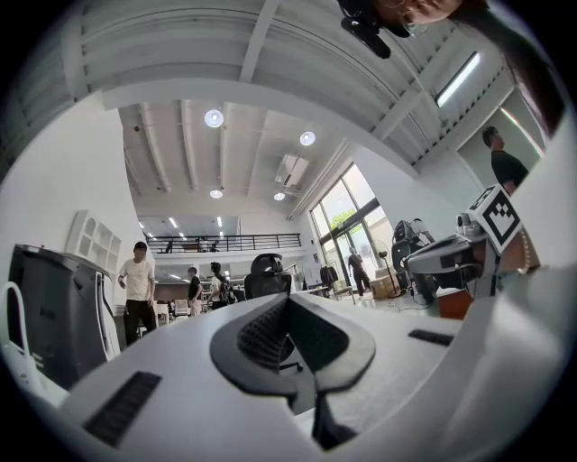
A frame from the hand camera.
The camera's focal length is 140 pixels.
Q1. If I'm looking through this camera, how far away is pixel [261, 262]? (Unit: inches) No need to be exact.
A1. 40 in.

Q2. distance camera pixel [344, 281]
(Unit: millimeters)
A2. 5061 mm.

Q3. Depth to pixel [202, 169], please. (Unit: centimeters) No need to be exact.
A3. 497 cm.

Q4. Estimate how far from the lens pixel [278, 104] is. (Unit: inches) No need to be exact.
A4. 39 in.

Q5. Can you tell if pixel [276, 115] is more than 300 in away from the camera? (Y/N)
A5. N.

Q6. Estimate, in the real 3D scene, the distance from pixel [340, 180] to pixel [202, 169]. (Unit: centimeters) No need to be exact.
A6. 586 cm.

